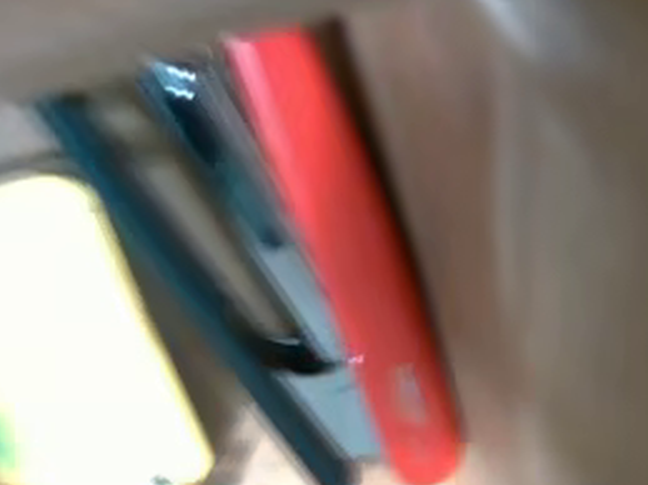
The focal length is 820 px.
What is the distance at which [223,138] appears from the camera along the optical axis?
0.132 meters

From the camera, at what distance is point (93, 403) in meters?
0.140

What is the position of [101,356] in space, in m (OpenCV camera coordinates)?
(-0.035, 0.018, 0.137)

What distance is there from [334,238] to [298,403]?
36 millimetres

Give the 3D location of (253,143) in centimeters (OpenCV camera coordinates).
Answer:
(-1.0, -1.5, 13.0)

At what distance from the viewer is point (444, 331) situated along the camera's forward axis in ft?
0.467

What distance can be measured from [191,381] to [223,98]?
51 mm

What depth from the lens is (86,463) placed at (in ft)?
0.470

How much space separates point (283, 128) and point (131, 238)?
30 mm

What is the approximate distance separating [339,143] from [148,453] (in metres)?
0.064

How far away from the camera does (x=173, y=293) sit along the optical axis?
139 millimetres

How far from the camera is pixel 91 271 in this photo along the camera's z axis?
13.1 cm

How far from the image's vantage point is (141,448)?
0.145 m

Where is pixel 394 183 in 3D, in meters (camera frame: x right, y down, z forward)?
(0.012, -0.010, 0.134)

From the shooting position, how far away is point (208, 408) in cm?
15.6

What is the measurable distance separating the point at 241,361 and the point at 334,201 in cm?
3.5

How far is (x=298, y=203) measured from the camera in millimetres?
130
